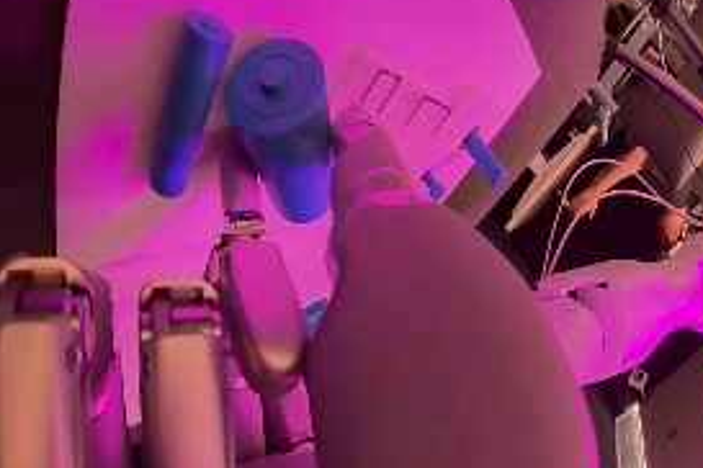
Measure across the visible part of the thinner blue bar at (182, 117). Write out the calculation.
Physical size ≈ 5.0 cm
Edges: (159, 194), (213, 17)
Size in pixels = √((213 − 159)² + (194 − 17)²) = 185 px
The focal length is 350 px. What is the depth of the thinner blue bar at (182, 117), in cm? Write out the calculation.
Depth = focal length × physical size / size in pixels = 350 × 5.0 / 185 = 9.5 cm
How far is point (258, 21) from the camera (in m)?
0.103
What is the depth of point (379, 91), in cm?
14.7
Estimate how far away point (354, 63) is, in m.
0.142
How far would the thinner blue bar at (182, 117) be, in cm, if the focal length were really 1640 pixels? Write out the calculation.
Depth = focal length × physical size / size in pixels = 1640 × 5.0 / 185 = 44.3 cm
